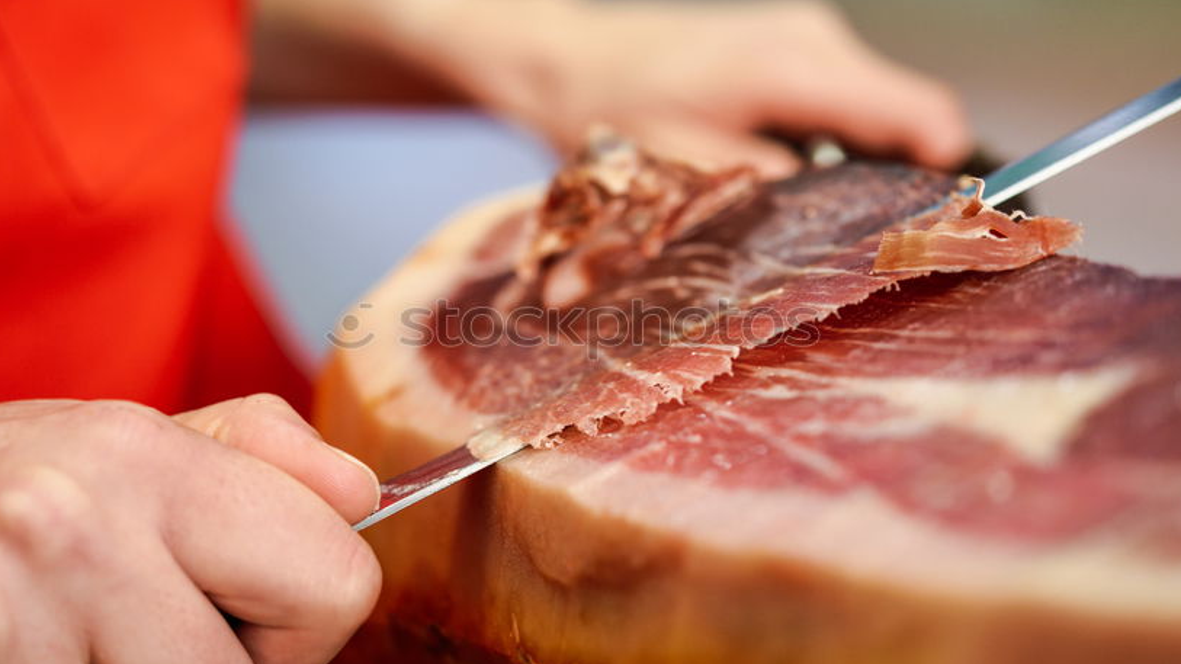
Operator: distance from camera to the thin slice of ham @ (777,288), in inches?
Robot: About 13.9 inches.
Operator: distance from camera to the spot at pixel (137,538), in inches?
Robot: About 11.4 inches.
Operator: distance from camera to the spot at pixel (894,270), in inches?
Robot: About 13.2 inches.
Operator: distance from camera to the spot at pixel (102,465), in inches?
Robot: About 11.4 inches.
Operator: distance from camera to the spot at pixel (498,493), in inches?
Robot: About 13.2 inches.
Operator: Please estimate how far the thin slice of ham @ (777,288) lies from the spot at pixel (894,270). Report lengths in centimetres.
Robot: About 2.9 centimetres apart.
